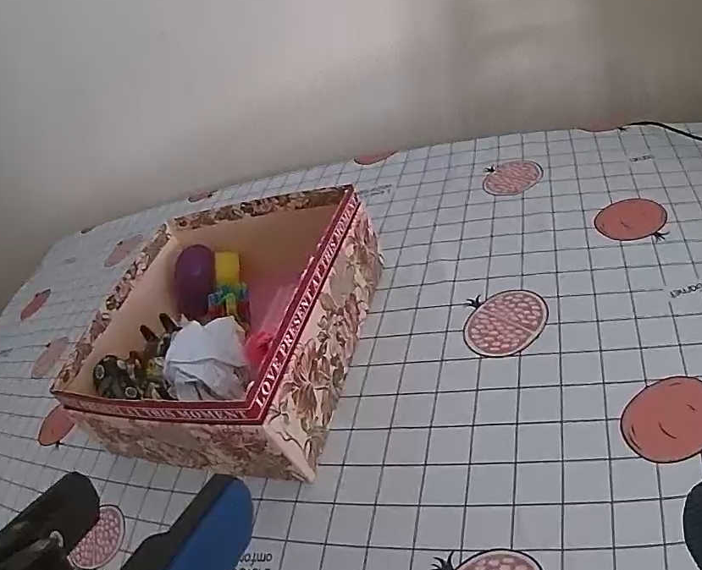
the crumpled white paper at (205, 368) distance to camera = 348 millimeters
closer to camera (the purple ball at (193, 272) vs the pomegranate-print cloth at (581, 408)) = the pomegranate-print cloth
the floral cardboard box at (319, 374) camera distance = 353 millimeters
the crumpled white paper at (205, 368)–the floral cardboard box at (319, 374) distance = 80 millimeters
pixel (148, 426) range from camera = 329 millimeters
